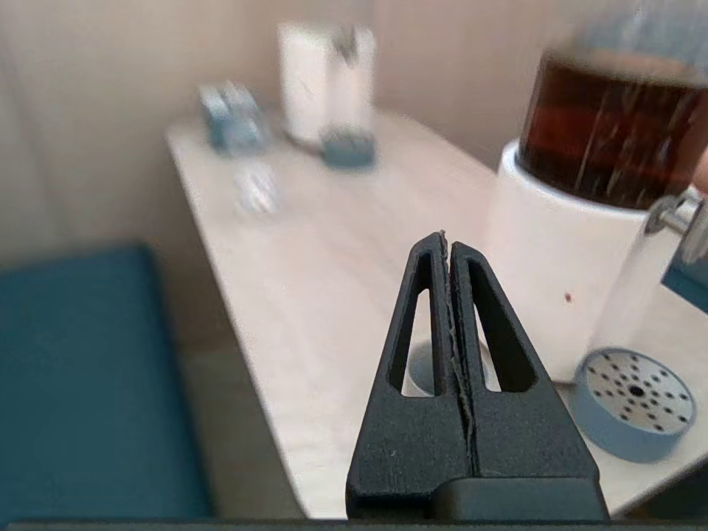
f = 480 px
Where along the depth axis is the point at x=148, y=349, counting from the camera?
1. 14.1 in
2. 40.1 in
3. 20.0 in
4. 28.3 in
2
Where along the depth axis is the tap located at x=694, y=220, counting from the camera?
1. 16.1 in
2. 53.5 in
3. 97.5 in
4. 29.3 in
1
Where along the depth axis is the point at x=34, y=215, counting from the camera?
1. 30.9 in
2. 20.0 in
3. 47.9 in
3
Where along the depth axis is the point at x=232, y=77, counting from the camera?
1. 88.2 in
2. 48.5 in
2
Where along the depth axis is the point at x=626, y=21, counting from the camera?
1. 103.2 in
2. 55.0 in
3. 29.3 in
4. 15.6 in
4
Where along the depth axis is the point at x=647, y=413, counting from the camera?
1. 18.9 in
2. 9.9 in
1
